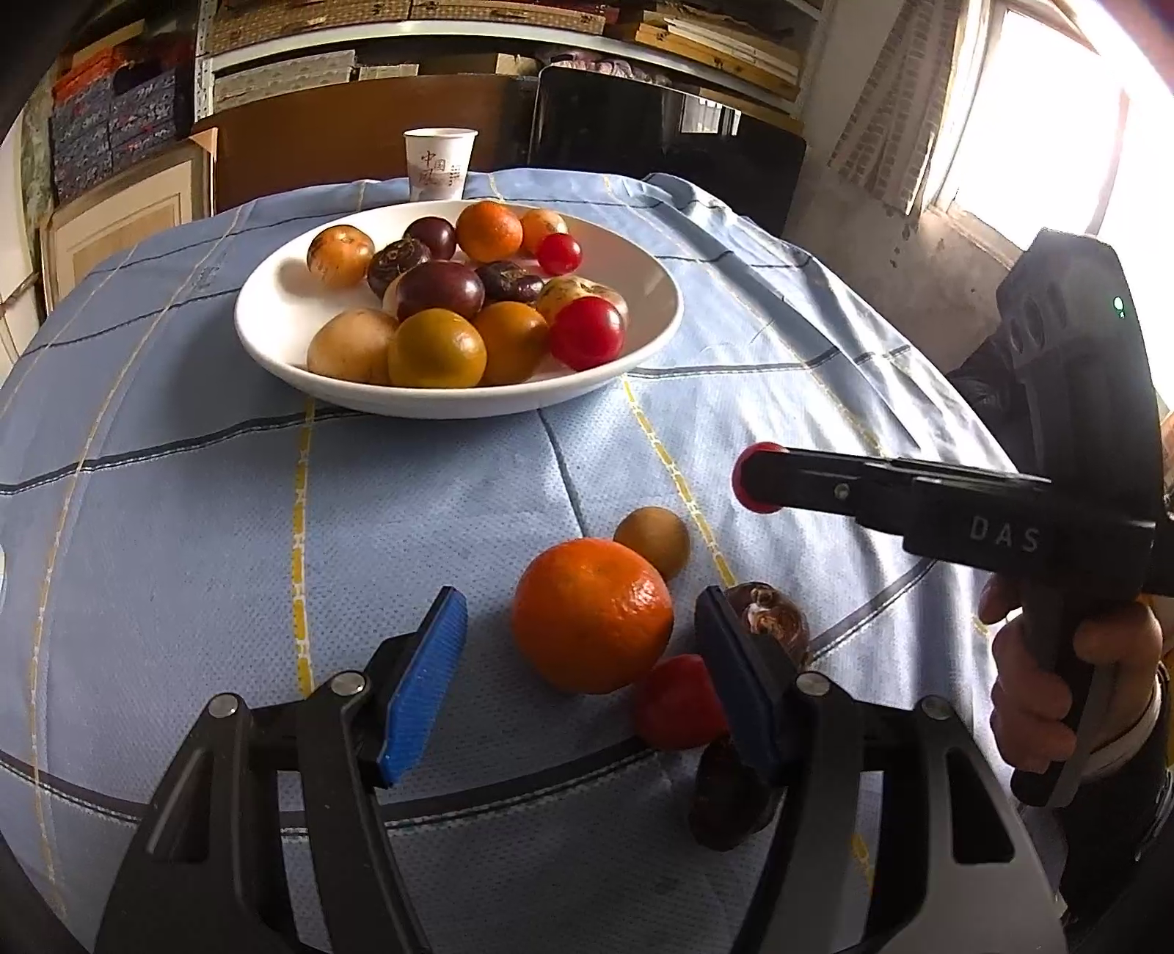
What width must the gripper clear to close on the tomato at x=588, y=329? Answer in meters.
0.030 m
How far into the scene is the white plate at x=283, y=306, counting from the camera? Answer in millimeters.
204 mm
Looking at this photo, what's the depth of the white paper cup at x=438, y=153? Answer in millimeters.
323 mm
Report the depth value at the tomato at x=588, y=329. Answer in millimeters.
173 mm
